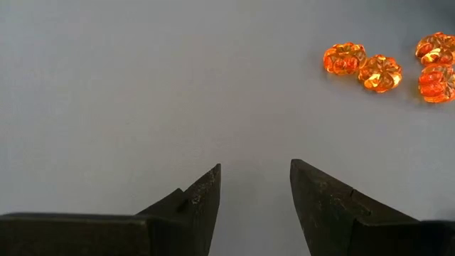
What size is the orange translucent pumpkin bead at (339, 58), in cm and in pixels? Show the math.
Physical size ≈ 2.6 cm
Edge pixels: (324, 61), (365, 55)
Apparent size = √((365 - 324)² + (61 - 55)²) = 41 px
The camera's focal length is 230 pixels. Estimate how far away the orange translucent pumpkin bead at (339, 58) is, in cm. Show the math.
Depth = focal length × physical size / apparent size = 230 × 2.6 / 41 = 14.6 cm
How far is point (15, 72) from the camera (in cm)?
15.0
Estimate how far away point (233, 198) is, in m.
0.13
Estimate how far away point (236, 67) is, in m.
0.16
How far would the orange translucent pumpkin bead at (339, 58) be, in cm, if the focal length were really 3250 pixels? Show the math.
Depth = focal length × physical size / apparent size = 3250 × 2.6 / 41 = 206.1 cm
